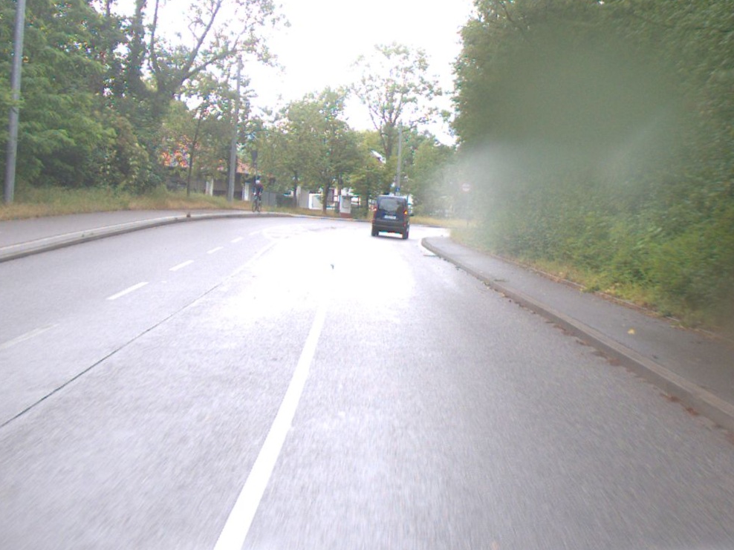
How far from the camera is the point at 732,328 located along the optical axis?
43.7 feet

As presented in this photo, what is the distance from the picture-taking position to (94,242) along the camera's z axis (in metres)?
29.0

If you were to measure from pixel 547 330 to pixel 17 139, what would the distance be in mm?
25654

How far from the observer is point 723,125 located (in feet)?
43.8

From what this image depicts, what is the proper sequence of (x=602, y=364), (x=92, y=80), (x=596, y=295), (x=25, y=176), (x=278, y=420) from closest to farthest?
1. (x=278, y=420)
2. (x=602, y=364)
3. (x=596, y=295)
4. (x=25, y=176)
5. (x=92, y=80)

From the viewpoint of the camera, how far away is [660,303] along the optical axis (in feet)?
53.3

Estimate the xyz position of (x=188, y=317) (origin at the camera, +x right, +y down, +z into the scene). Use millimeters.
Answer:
(-2162, 488, 14857)

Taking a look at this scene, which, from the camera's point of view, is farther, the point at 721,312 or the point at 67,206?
the point at 67,206

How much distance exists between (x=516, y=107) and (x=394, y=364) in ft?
100

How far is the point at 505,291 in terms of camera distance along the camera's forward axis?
2107 cm

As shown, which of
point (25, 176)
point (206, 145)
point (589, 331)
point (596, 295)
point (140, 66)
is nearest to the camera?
point (589, 331)

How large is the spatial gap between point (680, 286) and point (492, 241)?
21808mm

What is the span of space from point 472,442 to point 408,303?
1016 centimetres

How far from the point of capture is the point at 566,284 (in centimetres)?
2173

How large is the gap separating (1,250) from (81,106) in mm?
23324

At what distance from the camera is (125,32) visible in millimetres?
58398

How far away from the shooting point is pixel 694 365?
418 inches

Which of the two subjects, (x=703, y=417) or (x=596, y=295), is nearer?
(x=703, y=417)

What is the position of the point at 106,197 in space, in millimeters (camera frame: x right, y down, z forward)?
(-10274, -2924, 48246)

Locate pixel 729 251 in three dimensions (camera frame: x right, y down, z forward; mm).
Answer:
(4496, -262, 14644)

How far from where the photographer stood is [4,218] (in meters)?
33.1

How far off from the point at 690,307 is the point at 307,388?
714 centimetres

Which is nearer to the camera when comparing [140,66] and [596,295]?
[596,295]
